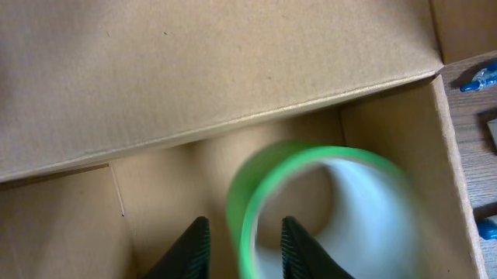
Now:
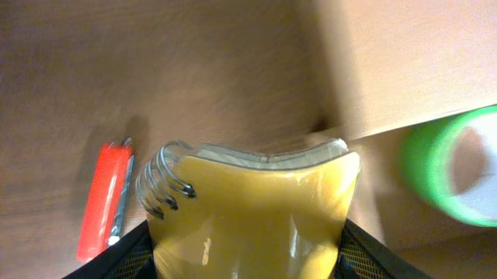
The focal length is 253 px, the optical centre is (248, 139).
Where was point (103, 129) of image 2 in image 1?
out of view
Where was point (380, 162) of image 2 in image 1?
[192, 197]
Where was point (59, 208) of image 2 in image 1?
out of view
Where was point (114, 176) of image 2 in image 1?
out of view
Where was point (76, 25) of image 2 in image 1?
out of view
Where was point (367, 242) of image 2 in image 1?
on the gripper
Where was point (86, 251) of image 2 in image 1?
out of view
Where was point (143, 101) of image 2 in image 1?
out of view
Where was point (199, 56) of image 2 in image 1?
out of view
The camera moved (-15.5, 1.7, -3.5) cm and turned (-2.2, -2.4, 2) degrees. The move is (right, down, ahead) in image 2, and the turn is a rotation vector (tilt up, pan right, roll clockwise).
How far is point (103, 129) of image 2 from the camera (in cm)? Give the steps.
Match in image 1: out of view, so can't triangulate
Depth ≈ 24.6 cm
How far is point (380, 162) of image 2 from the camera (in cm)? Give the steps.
Match in image 1: (192, 197)
Lens distortion: small
With the camera's turn undone = (192, 197) rotated by (2.2, 2.4, -2) degrees = (205, 188)
Disparity in x = 205 − 380 = -175 px
Pixels from centre = 205 − 248 = -43 px
Depth = (focal length × move right − pixels from centre × move ahead) / disparity = (253 × (-15.5) − (-43) × (-3.5)) / (-175) = (-3921.5 − 150.5) / (-175) = -4072 / (-175) = 23.3 cm
